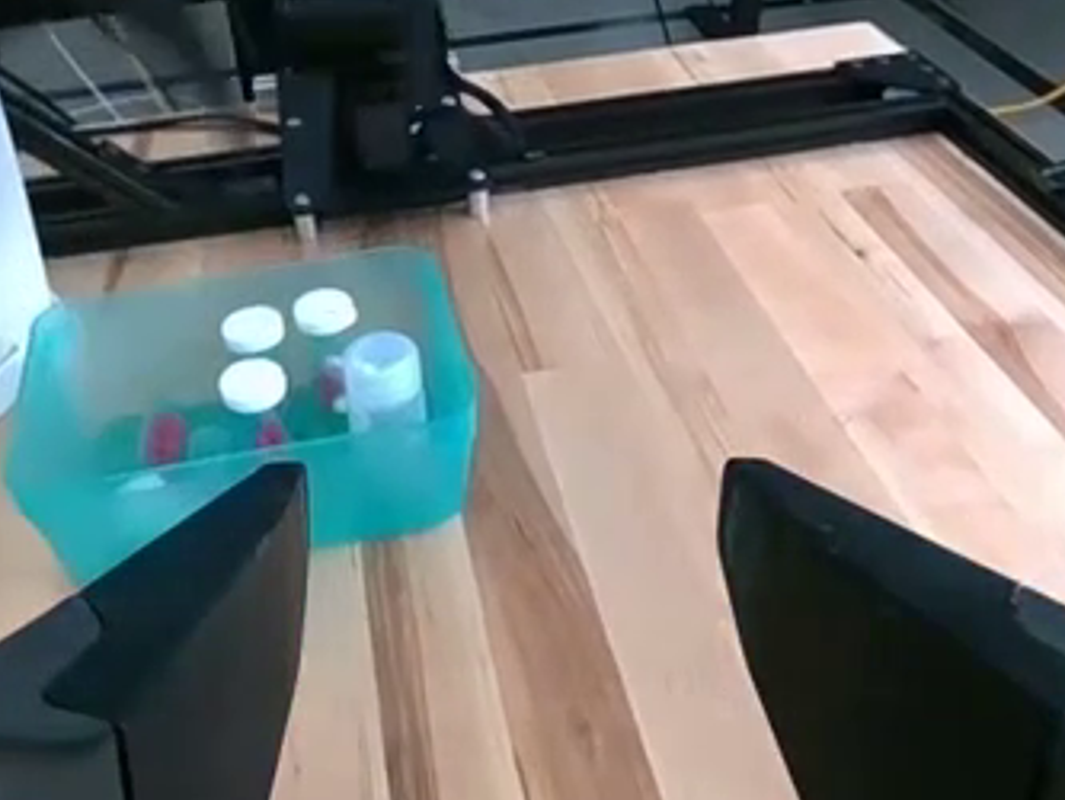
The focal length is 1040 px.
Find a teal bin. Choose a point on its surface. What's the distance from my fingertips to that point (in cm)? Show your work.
Where the fingertips would meet: pixel (530, 499), depth: about 10.9 cm
Teal bin: pixel (129, 356), depth: about 47.8 cm
Ahead = object depth - fingertip depth = 47.8 - 10.9 = 36.9 cm
Right of the fingertips: about -14.9 cm
Down from the fingertips: about -0.3 cm
Distance = sqrt(ahead^2 + right^2 + down^2) = sqrt(36.9^2 + (-14.9)^2 + (-0.3)^2) = 39.8 cm
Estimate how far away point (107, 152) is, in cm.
59.9
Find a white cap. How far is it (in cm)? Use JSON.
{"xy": [251, 328], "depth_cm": 45.6}
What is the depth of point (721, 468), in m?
0.448
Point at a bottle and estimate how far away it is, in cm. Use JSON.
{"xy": [385, 360], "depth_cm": 42.7}
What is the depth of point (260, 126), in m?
0.734
